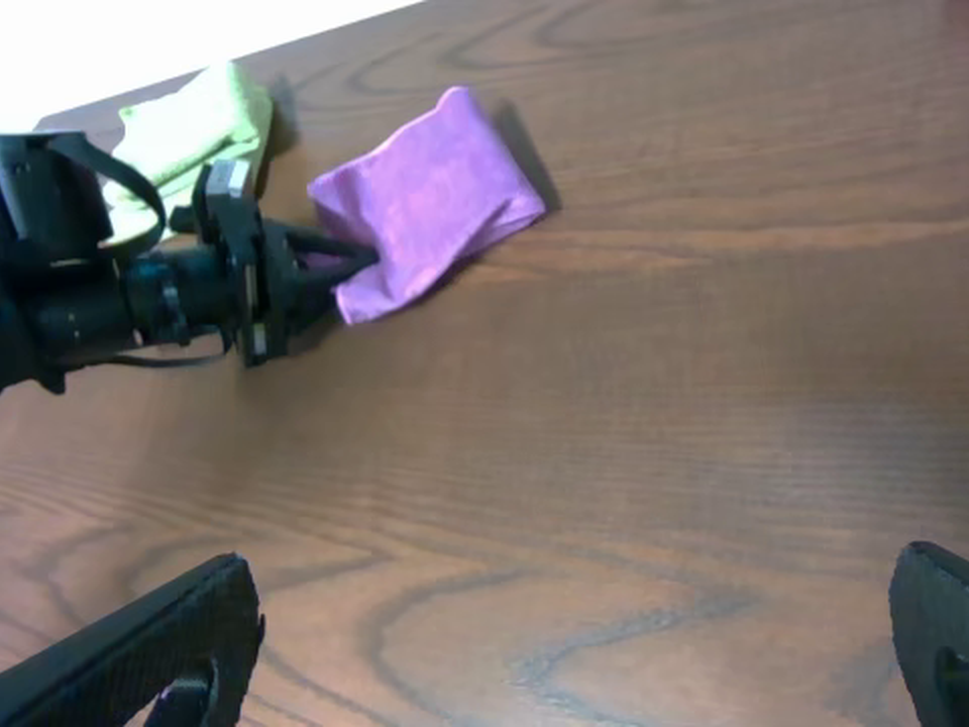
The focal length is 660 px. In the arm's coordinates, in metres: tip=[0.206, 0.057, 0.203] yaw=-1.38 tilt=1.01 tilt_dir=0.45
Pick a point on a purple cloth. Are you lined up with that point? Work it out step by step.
Purple cloth: at (433, 194)
Where the gripper would land if lowered vertically: (758, 697)
Gap right in the picture ≈ -0.164 m
Gap up in the picture ≈ 0.297 m
Picture right, in the arm's axes = (cos(yaw), sin(yaw)) = (cos(-1.38), sin(-1.38)) = (0.190, -0.982)
Picture up, in the arm's axes = (-sin(yaw), cos(yaw)) = (0.982, 0.190)
Move = gap right × picture right + gap up × picture up = -0.164 × (0.190, -0.982) + 0.297 × (0.982, 0.190) = (0.260, 0.217) m
New position = tip + move = (0.206, 0.057) + (0.260, 0.217) = (0.466, 0.274) m
Distance to move = √(0.260² + 0.217²) = 0.339 m
Lined up (within 0.02 m)? 0.339 ≥ 0.02, so no
